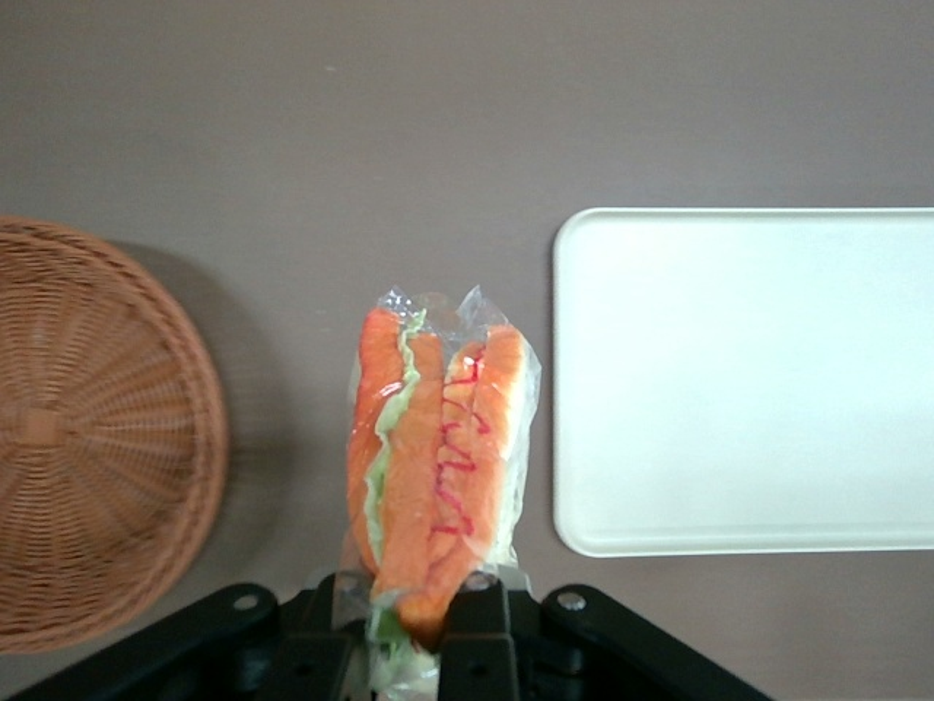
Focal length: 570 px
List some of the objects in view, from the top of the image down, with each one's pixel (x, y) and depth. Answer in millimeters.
1. white tray: [726, 381], 441 mm
2. brown wicker basket: [114, 433], 414 mm

